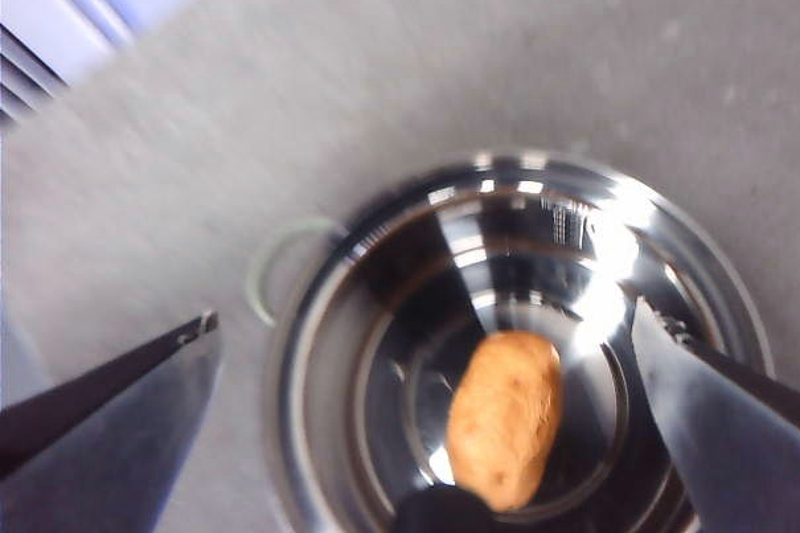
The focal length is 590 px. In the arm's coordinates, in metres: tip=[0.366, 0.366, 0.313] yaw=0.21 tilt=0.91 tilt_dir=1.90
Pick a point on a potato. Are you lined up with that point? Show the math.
Potato: at (504, 421)
Spot straight below the gripper: (486, 458)
Gap right in the image: about 0.011 m
Gap up in the image: about 0.016 m
Image right, in the arm's axes = (cos(yaw), sin(yaw)) = (cos(0.21), sin(0.21)) = (0.978, 0.208)
Image up, in the arm's axes = (-sin(yaw), cos(yaw)) = (-0.208, 0.978)
Move = gap right * image right + gap up * image up = 0.011 * (0.978, 0.208) + 0.016 * (-0.208, 0.978) = (0.007, 0.018) m
Target = tip + move = (0.366, 0.366) + (0.007, 0.018) = (0.373, 0.384) m
Distance to move = sqrt(0.007^2 + 0.018^2) = 0.019 m
Lined up (within 0.02 m)? 0.019 < 0.02, so yes
